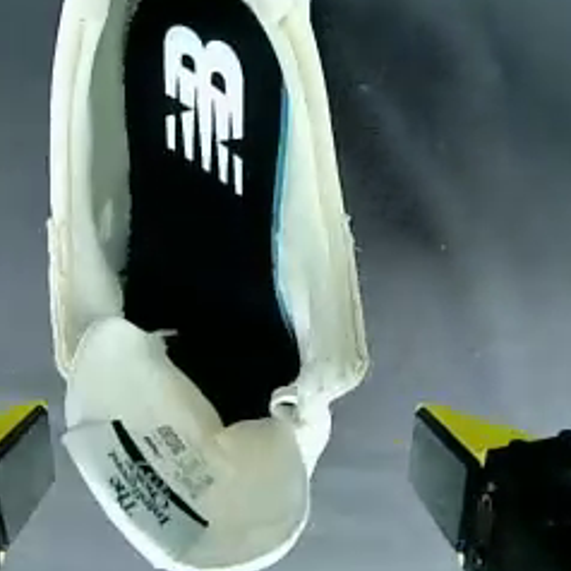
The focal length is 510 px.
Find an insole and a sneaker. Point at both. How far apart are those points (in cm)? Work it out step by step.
Insole: at (205, 75), depth ≈ 16.6 cm
Sneaker: at (231, 128), depth ≈ 17.3 cm
Offset across the image ≈ 1.9 cm
Depth offset = 17.3 - 16.6 = 0.7 cm
Total distance = √(offset across the image² + depth offset²) = √(1.9² + 0.7²) = 2.0 cm
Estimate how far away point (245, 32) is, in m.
0.155
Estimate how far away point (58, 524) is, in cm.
29.7
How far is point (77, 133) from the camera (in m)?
0.133
